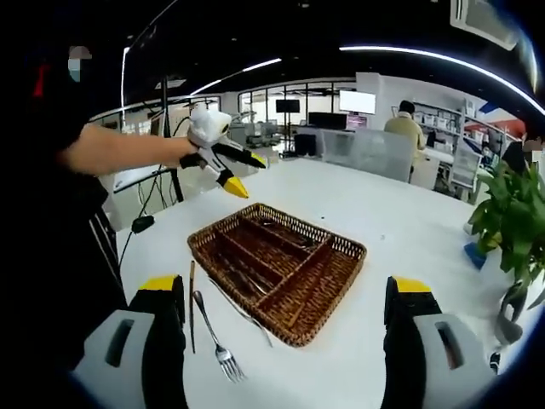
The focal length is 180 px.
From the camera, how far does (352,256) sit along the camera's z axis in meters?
0.392

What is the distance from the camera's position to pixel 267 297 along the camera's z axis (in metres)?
0.267

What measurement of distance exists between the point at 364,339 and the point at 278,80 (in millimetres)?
6707

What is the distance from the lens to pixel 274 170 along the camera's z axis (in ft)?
3.269

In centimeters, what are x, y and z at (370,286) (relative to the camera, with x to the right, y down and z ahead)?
(19.2, 19.3, 32.3)

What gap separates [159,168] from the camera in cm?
61.9

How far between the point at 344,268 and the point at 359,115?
121.57 inches

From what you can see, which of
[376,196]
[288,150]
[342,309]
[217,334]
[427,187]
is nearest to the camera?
[217,334]

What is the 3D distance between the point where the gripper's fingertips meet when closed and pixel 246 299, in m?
0.180

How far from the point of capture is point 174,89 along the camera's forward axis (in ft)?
15.358

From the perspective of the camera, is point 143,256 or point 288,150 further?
point 288,150

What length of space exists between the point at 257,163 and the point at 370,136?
993 millimetres

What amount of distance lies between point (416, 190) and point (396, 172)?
269 millimetres

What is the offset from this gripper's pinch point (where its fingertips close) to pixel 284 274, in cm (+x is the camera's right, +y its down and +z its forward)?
(-0.6, 10.7, 22.9)

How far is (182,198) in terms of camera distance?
891 mm

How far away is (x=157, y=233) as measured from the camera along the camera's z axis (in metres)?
0.484

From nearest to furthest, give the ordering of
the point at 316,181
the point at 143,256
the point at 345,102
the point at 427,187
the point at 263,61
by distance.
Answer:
the point at 143,256
the point at 316,181
the point at 427,187
the point at 345,102
the point at 263,61

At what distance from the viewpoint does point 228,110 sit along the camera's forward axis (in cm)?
605.3

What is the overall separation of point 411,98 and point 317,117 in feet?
9.242

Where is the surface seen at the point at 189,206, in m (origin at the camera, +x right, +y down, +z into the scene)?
(-0.370, 0.033, 0.645)

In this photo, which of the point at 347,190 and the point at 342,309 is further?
the point at 347,190

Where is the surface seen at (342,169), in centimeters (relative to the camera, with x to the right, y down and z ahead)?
(36.2, -17.1, 103.0)

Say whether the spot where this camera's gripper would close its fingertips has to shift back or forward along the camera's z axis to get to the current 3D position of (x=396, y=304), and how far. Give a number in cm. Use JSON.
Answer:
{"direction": "back", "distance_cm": 6.3}

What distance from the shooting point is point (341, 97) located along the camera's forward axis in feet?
8.616

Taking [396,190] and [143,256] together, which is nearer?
[143,256]

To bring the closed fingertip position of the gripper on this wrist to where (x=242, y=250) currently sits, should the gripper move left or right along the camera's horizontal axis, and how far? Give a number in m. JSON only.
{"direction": "left", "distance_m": 0.100}

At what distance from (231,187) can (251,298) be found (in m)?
0.220
